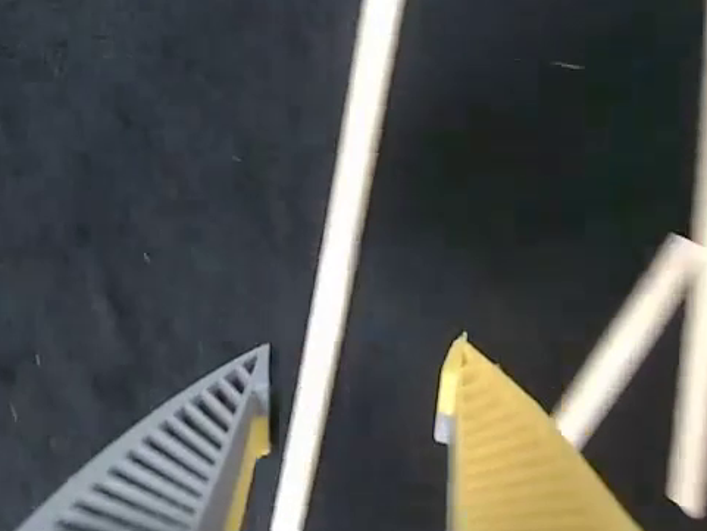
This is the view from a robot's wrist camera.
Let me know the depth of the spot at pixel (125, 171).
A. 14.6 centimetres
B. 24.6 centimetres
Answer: A.
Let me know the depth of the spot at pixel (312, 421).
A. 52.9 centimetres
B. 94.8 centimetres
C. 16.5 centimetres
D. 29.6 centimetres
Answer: C.
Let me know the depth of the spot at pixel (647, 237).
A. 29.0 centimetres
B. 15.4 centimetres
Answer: B.
